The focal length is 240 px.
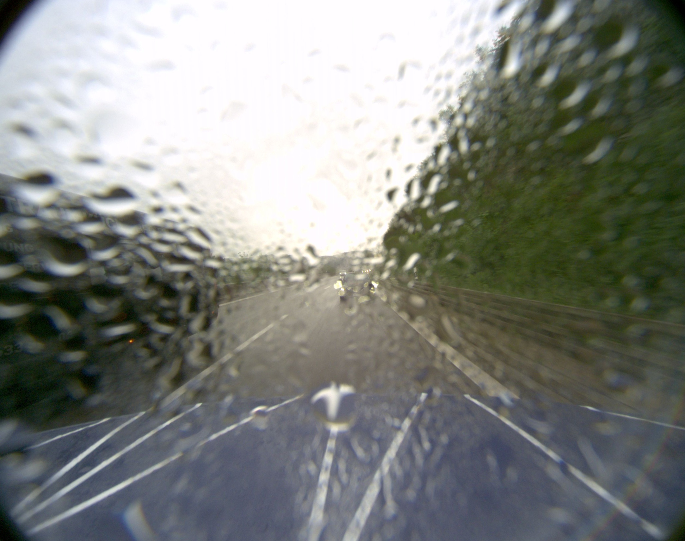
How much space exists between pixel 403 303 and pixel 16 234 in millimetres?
10521

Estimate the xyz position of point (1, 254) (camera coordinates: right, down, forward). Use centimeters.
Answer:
(-318, -17, 223)

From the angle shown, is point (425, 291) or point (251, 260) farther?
point (251, 260)

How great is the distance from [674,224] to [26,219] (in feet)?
28.5

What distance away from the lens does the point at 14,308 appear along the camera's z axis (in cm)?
226

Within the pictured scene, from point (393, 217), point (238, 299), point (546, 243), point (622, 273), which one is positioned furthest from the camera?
point (393, 217)

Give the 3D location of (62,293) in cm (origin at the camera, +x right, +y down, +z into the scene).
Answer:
(-312, 22, 266)

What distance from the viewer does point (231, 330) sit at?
717cm

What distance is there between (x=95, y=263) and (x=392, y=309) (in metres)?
8.57

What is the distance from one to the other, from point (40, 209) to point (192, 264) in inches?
97.4

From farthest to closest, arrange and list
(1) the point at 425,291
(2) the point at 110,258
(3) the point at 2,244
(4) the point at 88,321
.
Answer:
(1) the point at 425,291, (2) the point at 110,258, (4) the point at 88,321, (3) the point at 2,244

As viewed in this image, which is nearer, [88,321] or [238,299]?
[88,321]

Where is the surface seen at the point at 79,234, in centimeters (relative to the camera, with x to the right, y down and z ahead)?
(-321, -46, 292)

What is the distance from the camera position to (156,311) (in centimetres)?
387

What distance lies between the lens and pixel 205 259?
5477 mm

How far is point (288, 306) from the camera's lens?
38.3 feet

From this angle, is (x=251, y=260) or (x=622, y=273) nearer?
(x=622, y=273)

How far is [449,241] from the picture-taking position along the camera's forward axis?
13976 millimetres

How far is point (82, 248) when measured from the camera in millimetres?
2915

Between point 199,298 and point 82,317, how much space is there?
2.14 meters

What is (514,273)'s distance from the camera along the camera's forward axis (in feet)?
25.6

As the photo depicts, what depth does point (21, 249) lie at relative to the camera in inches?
92.9

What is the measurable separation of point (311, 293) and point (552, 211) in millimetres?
14003
